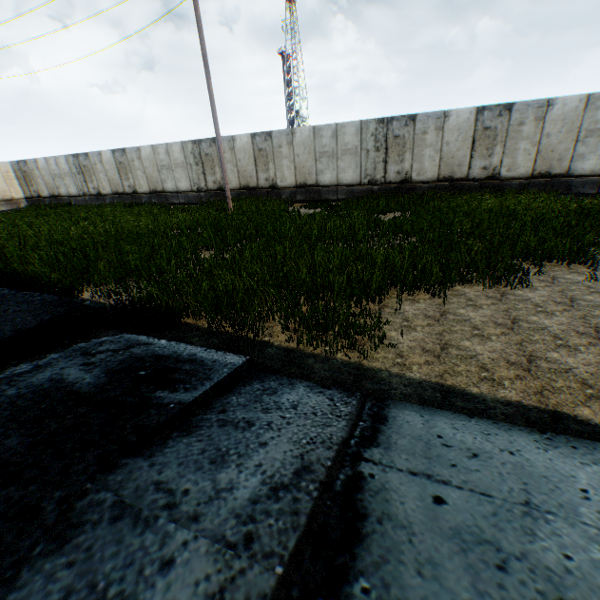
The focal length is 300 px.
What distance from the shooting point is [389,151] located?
582 inches

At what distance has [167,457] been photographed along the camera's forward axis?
7.69 ft

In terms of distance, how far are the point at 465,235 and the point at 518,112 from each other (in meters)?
8.38

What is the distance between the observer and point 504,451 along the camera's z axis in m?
2.61

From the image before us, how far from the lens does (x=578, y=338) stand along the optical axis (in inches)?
166

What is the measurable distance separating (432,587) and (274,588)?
2.57 ft

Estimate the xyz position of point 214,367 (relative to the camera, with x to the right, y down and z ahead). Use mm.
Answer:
(-1059, 836, 3766)

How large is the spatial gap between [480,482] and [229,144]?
1929 cm

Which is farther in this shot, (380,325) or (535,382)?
(380,325)

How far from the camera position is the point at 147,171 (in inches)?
809

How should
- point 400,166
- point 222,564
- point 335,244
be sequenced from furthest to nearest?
1. point 400,166
2. point 335,244
3. point 222,564

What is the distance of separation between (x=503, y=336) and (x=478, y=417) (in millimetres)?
1810

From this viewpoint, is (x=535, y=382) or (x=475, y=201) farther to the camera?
(x=475, y=201)

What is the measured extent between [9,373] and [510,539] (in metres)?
5.01

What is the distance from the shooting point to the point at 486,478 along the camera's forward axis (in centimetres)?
227

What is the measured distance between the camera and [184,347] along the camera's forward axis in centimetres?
437

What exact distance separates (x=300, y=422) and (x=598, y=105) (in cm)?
1659

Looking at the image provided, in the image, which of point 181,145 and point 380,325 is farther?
point 181,145

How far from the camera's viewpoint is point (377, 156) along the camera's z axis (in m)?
15.0

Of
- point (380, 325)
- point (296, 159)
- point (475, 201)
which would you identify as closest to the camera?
point (380, 325)

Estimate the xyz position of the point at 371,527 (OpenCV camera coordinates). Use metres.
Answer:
(0.43, 1.37, 1.82)

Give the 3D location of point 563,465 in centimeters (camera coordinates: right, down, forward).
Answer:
(213, 134, 246)

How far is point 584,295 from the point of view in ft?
17.4
